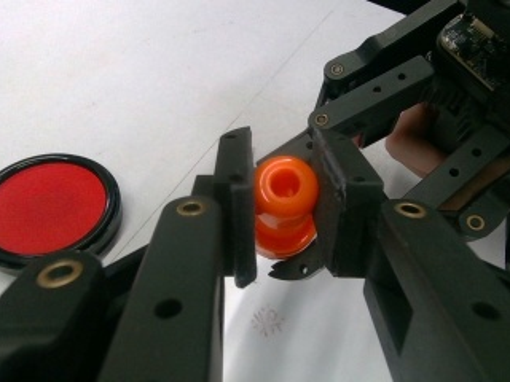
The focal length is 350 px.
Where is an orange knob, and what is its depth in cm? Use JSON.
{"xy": [287, 187], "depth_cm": 10.3}
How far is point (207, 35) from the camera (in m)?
0.310
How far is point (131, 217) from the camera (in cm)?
19.0
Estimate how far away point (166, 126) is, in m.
0.235
